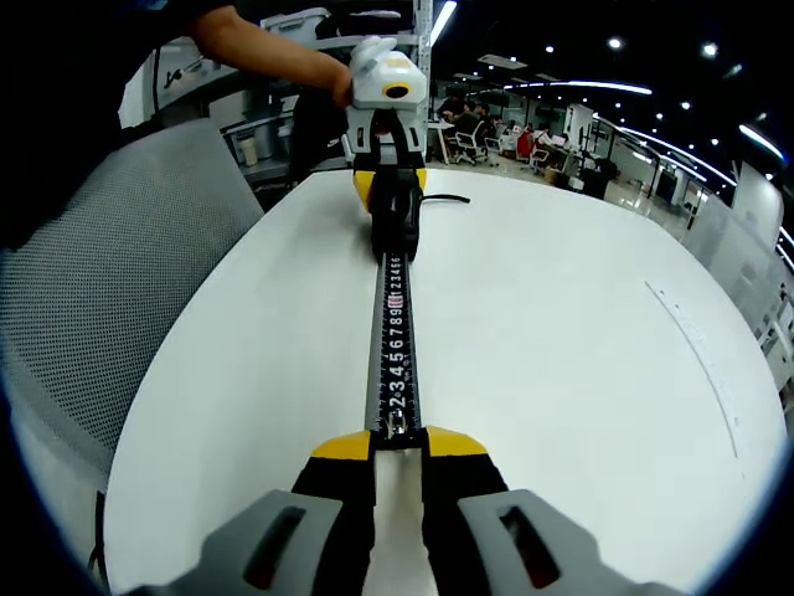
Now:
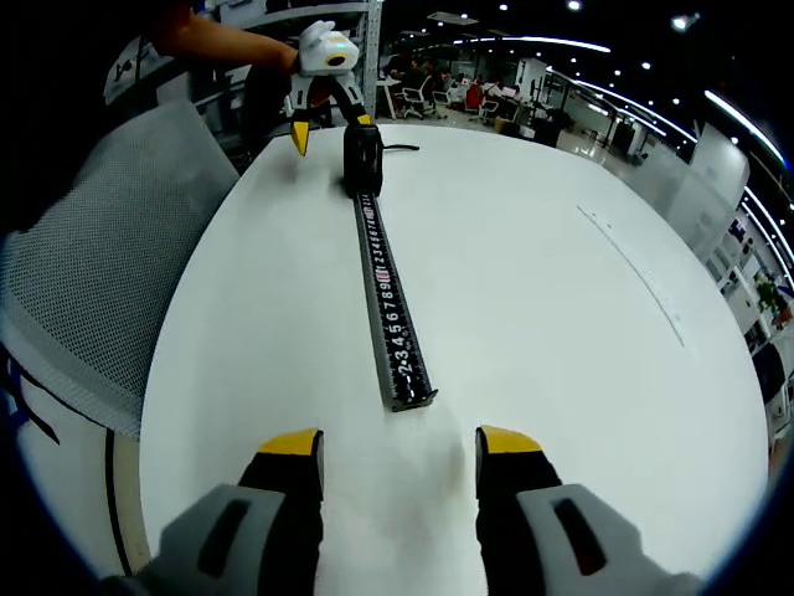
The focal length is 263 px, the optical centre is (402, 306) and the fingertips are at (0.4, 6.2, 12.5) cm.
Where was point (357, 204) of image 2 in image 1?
[381, 268]
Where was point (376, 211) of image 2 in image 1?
[405, 277]
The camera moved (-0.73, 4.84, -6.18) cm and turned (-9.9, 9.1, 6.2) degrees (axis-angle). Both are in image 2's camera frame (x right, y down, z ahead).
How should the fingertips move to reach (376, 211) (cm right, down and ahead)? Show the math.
Same point in image 1: (405, 277)
Lens distortion: too large to triangulate
Depth: about 26.9 cm
Right of the camera: about -2.7 cm
Down from the camera: about -10.2 cm
Offset = (right, down, depth) - fingertips = (-2.7, -10.2, 26.9) - (0.4, 6.2, 12.5) = (-3.1, -16.4, 14.4) cm
If I closed now, would that point be between the fingertips? no
